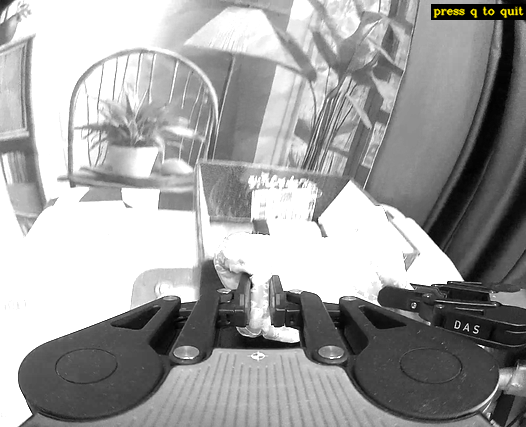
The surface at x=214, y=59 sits 461 millimetres from the camera.
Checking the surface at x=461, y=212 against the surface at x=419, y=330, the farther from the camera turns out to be the surface at x=461, y=212.
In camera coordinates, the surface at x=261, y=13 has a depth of 411 millimetres.
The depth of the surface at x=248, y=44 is 455 millimetres.
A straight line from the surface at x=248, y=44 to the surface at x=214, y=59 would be 85 millimetres long.
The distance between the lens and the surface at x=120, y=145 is 519 millimetres.
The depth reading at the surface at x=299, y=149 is 638 millimetres.
